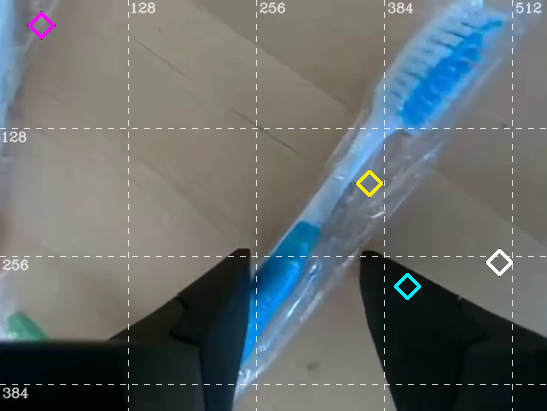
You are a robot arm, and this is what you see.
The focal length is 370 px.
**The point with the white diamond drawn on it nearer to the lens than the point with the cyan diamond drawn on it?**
No.

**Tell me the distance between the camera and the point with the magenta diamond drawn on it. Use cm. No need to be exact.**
11 centimeters.

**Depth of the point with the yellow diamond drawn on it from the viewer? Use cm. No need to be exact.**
10 centimeters.

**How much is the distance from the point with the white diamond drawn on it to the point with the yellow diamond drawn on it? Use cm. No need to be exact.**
4 centimeters.

